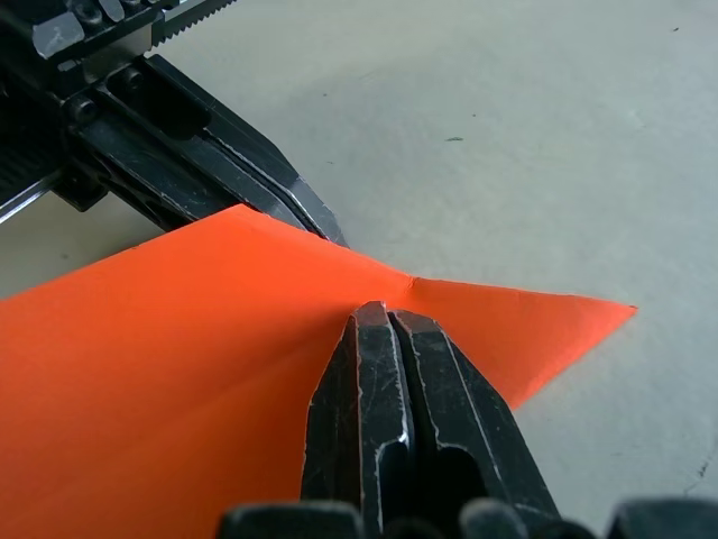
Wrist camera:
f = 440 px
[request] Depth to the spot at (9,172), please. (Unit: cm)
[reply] 9.3 centimeters
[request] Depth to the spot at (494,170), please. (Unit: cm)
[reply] 14.6 centimeters
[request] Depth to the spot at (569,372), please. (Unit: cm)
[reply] 10.5 centimeters
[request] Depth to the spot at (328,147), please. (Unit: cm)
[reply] 16.1 centimeters
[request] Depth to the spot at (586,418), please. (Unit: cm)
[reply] 9.9 centimeters
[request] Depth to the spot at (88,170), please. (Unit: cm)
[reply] 10.4 centimeters
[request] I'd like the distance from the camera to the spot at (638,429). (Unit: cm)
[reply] 9.6 centimeters
